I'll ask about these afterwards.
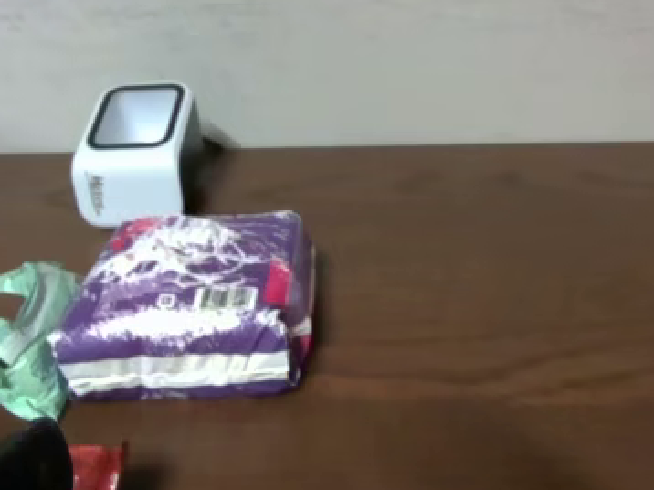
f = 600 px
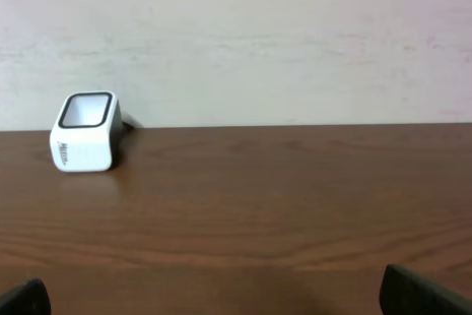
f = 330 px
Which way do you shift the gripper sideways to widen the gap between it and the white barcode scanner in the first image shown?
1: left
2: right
2
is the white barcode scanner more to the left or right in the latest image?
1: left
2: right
1
